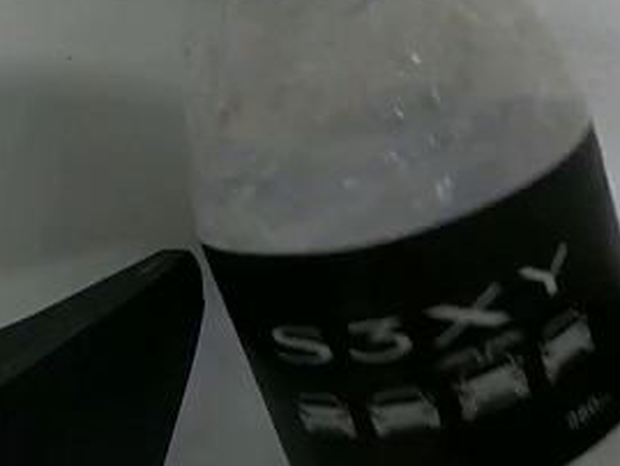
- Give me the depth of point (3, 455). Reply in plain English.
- That's 9.8 cm.
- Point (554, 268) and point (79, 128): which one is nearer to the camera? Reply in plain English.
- Point (554, 268).
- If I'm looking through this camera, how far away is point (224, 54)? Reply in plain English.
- 12.3 cm.
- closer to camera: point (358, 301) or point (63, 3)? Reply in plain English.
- Should be point (358, 301).
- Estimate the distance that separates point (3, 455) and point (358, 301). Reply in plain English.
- I'd say 4.2 cm.
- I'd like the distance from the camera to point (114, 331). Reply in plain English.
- It's roughly 12.4 cm from the lens.
